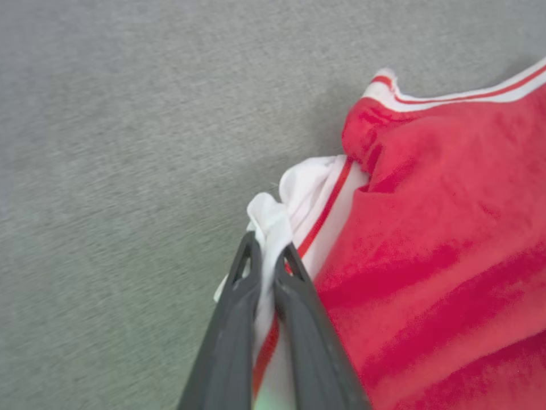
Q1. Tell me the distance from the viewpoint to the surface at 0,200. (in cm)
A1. 12.4cm.

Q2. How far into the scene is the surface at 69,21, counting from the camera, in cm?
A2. 14.2cm.

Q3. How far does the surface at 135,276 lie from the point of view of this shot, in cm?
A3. 12.9cm.

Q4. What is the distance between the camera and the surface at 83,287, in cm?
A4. 12.5cm.

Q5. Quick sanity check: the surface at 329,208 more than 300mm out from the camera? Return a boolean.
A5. False

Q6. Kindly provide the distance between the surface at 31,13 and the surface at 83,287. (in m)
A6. 0.151m.

